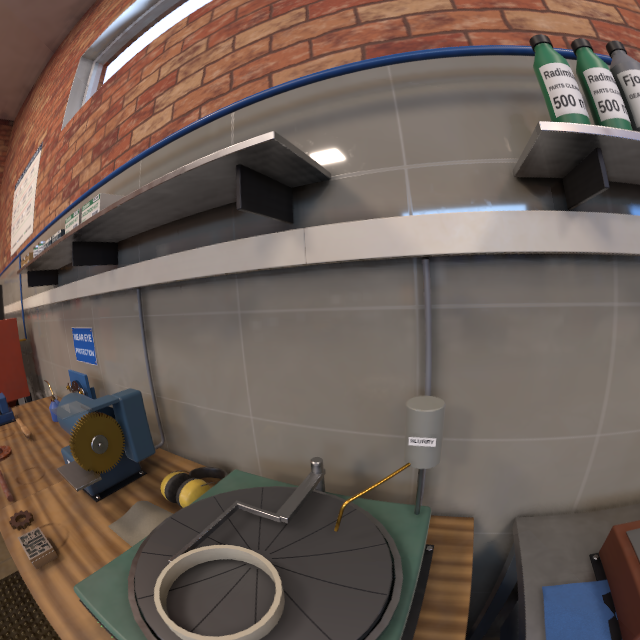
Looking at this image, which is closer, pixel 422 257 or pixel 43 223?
pixel 422 257

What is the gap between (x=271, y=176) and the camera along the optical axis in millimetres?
531

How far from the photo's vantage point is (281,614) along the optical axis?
248 mm

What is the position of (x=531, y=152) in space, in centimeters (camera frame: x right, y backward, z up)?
(30.1, -32.5, 23.9)

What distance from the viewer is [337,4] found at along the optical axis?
0.49 meters

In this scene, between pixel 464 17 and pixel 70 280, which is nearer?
pixel 464 17

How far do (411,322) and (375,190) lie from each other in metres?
0.26

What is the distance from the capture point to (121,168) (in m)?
0.76

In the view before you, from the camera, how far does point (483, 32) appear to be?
388 mm

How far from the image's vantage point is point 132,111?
0.82 m

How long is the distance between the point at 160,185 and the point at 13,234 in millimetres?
2691

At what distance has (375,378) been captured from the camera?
597 mm

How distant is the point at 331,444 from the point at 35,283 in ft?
5.06

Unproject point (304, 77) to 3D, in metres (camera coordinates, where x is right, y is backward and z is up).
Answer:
(-0.031, -0.493, 0.490)

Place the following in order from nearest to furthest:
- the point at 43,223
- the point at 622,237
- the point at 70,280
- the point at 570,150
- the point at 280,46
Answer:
1. the point at 570,150
2. the point at 622,237
3. the point at 280,46
4. the point at 70,280
5. the point at 43,223

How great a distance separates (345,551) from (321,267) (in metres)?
0.51

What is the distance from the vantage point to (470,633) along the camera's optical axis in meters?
0.52

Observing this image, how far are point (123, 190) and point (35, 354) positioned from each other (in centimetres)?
167.6

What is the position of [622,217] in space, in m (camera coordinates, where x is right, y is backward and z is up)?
(0.521, -0.331, 0.177)

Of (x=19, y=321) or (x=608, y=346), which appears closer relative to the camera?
(x=608, y=346)

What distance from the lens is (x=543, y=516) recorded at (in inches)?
18.35

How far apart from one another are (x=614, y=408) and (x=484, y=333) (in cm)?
34.2

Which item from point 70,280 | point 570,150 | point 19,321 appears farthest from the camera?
point 19,321
